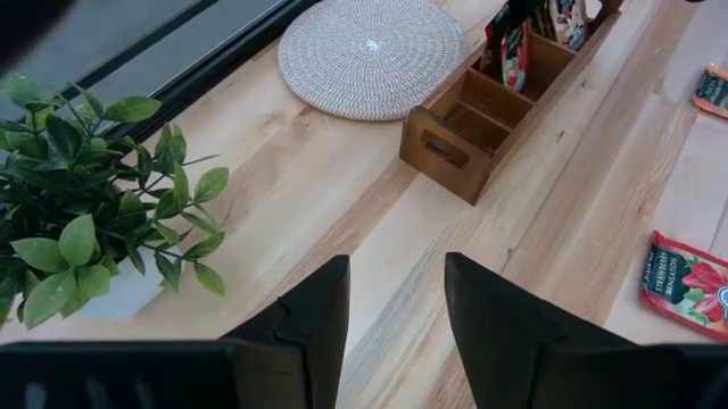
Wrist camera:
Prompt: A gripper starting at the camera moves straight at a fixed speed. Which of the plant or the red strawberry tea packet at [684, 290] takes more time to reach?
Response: the red strawberry tea packet

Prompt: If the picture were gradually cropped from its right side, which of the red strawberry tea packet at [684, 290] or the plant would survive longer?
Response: the plant

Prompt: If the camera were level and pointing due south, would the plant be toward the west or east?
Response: east

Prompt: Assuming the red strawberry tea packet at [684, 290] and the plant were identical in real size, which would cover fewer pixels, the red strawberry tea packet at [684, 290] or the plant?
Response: the red strawberry tea packet

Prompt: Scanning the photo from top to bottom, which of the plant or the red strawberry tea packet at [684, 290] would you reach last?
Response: the red strawberry tea packet

